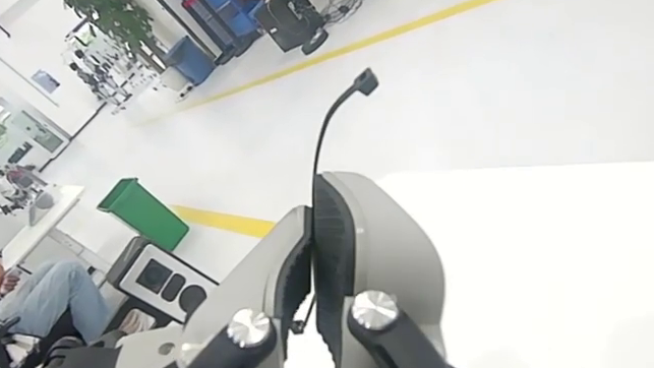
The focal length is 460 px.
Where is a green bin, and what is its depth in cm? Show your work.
Pixel: (129, 201)
Endpoints: (111, 190), (179, 242)
Apparent span = √((179 - 111)² + (242 - 190)²) = 86 px
Actual span ≈ 47.6 cm
Depth = focal length · actual span / apparent span = 460 · 47.6 / 86 = 254.6 cm
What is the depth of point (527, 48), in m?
1.77
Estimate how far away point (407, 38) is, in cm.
256.2
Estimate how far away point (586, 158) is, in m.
1.26
